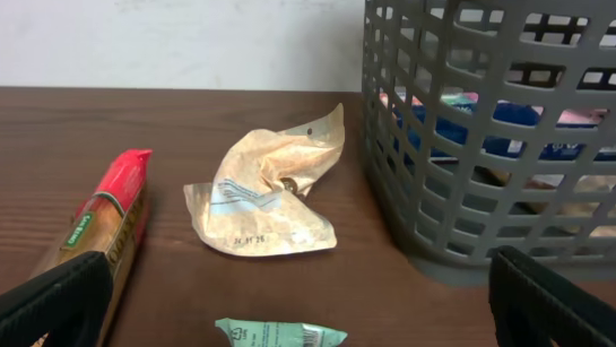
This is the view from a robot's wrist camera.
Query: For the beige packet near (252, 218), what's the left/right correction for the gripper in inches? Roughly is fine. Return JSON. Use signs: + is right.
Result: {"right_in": -1}
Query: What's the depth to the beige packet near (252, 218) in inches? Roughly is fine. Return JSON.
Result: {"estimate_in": 12}
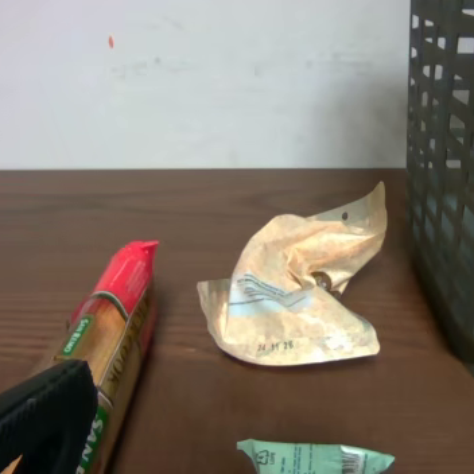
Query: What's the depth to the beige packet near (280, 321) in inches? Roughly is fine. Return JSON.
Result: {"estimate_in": 12}
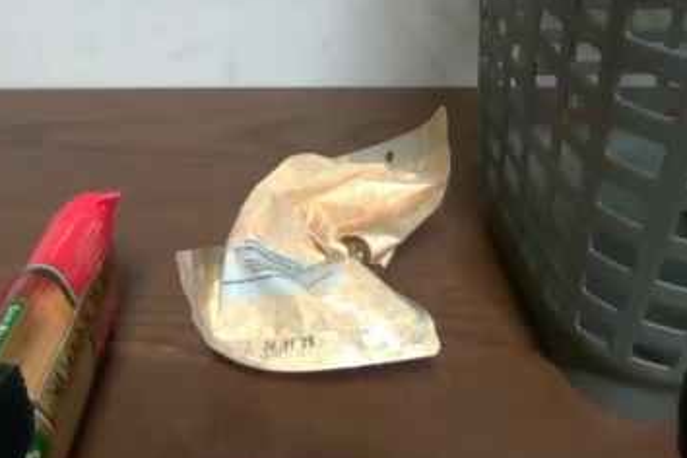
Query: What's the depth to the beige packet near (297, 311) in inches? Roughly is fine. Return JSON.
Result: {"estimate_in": 12}
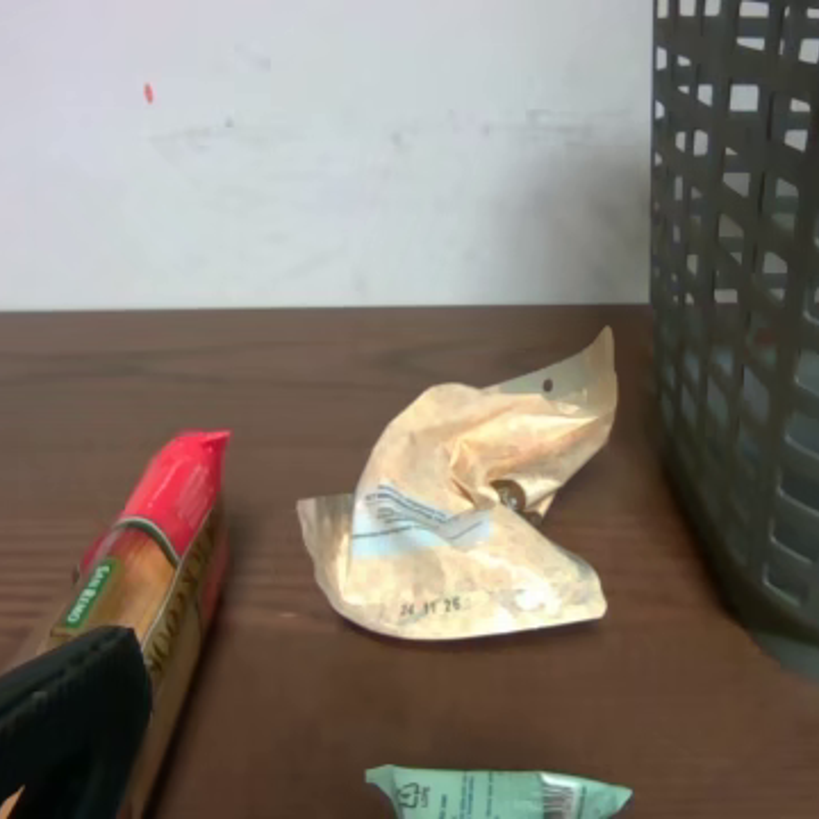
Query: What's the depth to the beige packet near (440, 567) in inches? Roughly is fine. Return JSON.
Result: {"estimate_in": 12}
